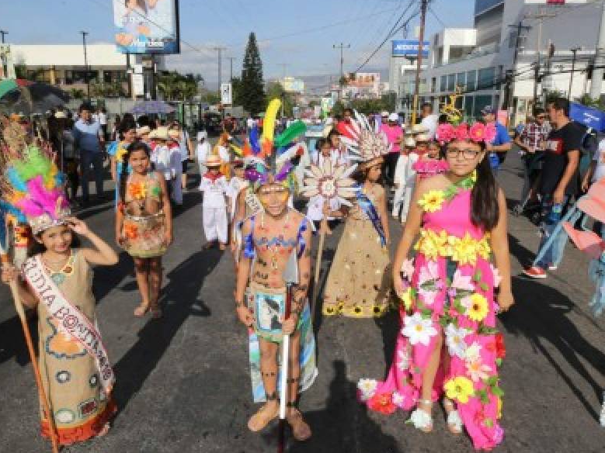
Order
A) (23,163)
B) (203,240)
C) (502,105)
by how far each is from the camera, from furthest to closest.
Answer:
(502,105), (203,240), (23,163)

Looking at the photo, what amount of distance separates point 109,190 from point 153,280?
28.9 ft

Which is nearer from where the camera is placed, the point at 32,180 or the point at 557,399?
the point at 32,180

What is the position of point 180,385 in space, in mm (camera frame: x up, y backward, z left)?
(-1262, -3800, 967)

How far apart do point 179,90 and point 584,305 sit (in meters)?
51.3

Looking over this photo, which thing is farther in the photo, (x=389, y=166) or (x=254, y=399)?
(x=389, y=166)

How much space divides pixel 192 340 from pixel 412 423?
2.16 meters

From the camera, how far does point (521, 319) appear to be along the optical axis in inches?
213

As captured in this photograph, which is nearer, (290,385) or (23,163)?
(23,163)

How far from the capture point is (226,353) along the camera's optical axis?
14.4 feet

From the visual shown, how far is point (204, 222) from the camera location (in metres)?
7.98

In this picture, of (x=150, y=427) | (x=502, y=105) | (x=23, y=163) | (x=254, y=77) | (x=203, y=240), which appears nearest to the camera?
(x=23, y=163)

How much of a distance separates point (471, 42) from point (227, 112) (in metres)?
46.3

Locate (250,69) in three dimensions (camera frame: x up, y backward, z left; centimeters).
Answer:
(2491, -7928, 844)

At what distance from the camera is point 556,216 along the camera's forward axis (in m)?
7.04

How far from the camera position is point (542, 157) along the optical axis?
810cm

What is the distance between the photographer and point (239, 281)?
3.21 metres

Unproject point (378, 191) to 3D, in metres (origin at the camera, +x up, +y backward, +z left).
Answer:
(0.35, -5.20, -0.76)

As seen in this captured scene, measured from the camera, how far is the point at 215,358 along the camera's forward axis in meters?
4.27

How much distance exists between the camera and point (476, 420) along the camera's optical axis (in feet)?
10.9

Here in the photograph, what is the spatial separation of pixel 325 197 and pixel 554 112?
157 inches

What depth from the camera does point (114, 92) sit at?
180 ft

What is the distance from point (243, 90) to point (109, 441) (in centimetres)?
7948
